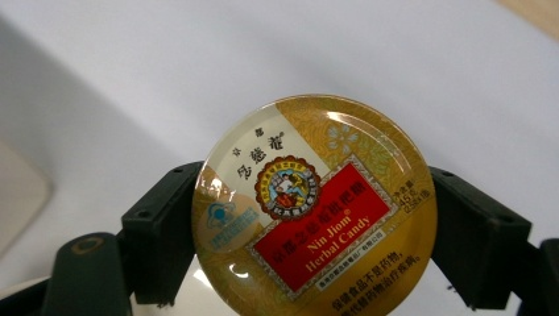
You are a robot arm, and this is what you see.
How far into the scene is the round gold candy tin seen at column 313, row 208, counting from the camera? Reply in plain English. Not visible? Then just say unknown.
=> The round gold candy tin seen at column 313, row 208 has a depth from the camera of 0.080 m.
